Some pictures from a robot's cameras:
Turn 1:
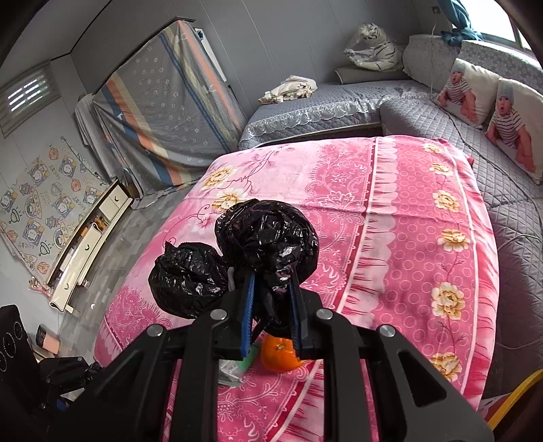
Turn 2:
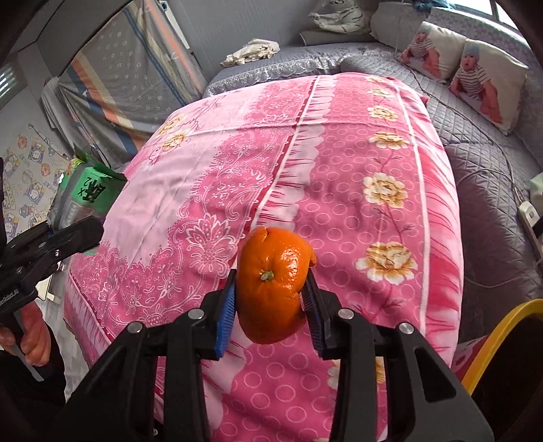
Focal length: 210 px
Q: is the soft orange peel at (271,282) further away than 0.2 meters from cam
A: Nope.
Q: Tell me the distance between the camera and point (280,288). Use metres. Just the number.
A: 0.09
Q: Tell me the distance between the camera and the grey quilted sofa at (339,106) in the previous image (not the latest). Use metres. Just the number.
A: 1.14
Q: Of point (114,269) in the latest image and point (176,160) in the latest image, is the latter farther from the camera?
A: Yep.
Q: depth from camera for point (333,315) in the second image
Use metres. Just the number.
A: 0.08
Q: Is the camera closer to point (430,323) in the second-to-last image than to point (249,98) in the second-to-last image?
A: Yep.
